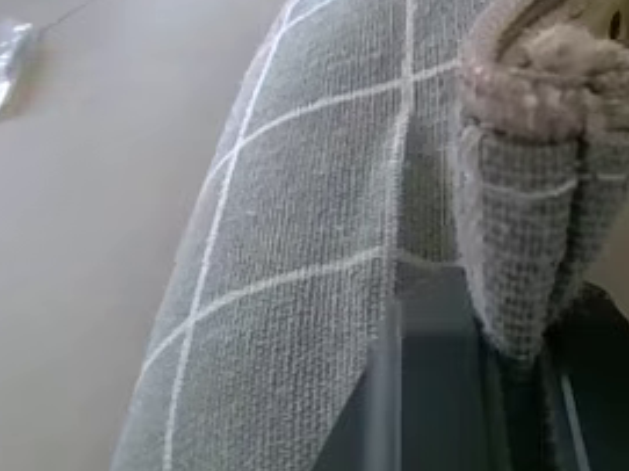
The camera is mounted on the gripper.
From the lens, the spot at column 24, row 251 is about 22.6 centimetres away.
From the lens, the spot at column 26, row 462 is about 17.5 centimetres away.
The depth of the spot at column 342, row 221 is 14.1 centimetres.
Comparing how far the spot at column 319, row 258 and the spot at column 502, row 45 are from the camera, the farther is the spot at column 319, row 258.
The segment joining the spot at column 342, row 221 and the spot at column 502, row 45 has a length of 7.1 centimetres.
